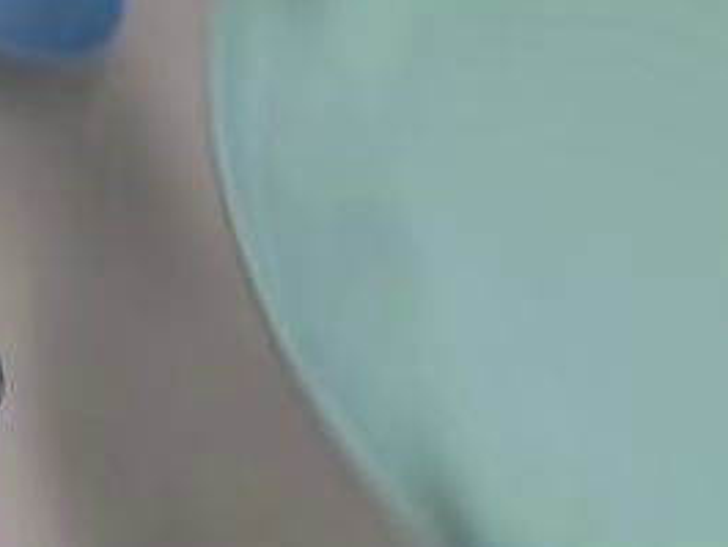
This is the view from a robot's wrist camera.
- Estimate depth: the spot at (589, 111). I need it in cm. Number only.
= 21.5
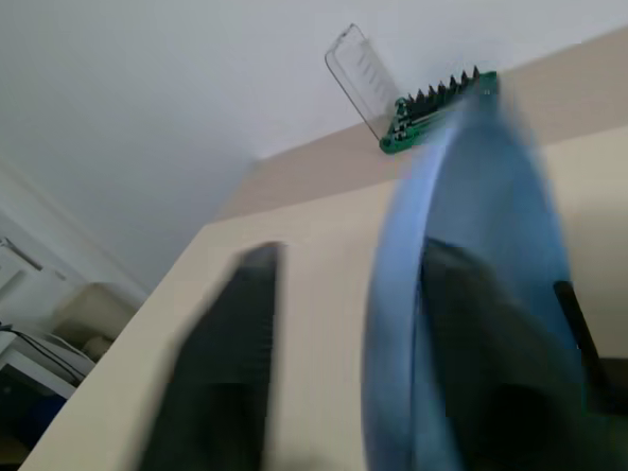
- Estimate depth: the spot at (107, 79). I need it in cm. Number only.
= 84.2
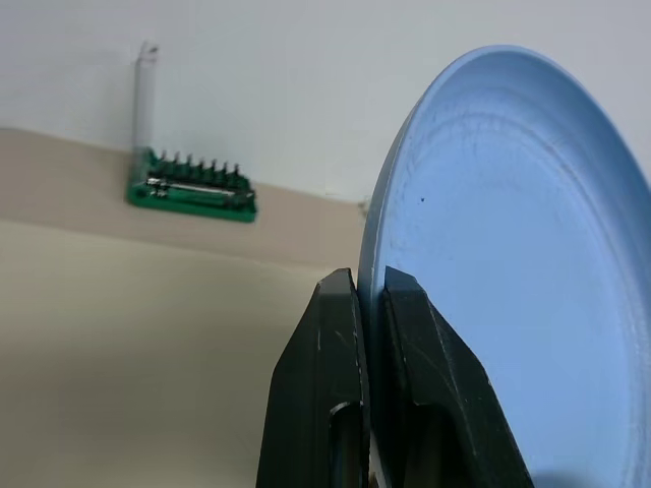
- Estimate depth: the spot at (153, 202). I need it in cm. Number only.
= 46.2
